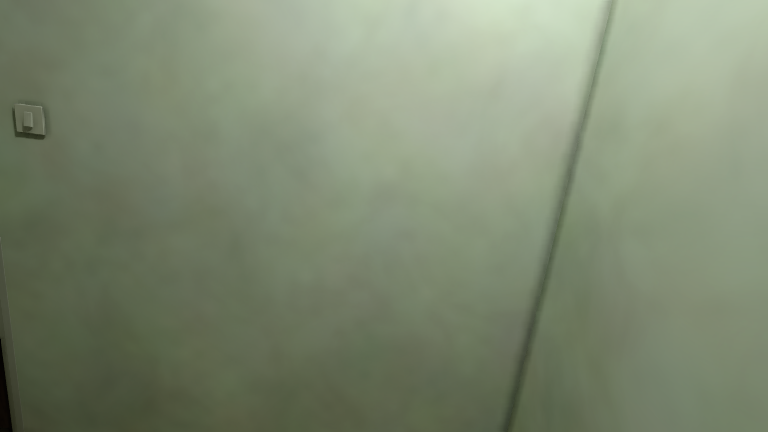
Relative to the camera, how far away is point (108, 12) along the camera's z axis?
3.874 ft

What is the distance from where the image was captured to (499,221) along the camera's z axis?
51.92 inches

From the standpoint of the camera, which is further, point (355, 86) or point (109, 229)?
point (109, 229)

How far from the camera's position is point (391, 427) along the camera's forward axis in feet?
5.021

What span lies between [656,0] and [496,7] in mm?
386

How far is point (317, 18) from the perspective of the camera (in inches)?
46.24

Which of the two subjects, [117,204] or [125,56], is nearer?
[125,56]

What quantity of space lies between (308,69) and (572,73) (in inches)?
30.28

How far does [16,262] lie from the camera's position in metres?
1.387

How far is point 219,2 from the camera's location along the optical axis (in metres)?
1.169

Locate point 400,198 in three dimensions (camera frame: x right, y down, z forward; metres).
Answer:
(0.052, -0.055, 1.305)

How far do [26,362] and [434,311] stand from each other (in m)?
1.476

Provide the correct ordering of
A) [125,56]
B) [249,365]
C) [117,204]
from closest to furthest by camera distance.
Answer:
1. [125,56]
2. [117,204]
3. [249,365]

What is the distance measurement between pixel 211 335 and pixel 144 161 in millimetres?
625

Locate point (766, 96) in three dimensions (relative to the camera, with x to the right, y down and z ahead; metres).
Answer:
(0.590, -0.184, 0.637)

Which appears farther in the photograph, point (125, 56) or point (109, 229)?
point (109, 229)

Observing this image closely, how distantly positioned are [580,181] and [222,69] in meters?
1.097

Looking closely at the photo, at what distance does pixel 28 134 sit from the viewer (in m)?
1.275

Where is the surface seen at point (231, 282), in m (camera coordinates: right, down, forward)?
(-0.514, 0.224, 1.391)

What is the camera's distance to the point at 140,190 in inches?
51.76

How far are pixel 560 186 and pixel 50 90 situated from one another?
5.175 ft

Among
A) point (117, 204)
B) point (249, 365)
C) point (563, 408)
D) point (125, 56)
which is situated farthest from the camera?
point (249, 365)

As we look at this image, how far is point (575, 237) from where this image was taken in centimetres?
118.8
